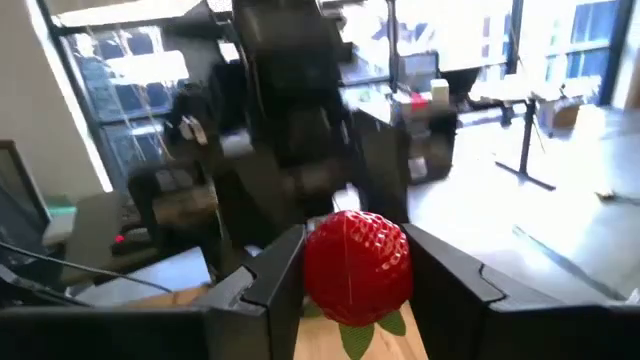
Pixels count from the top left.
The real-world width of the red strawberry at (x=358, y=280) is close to 2.9 cm.
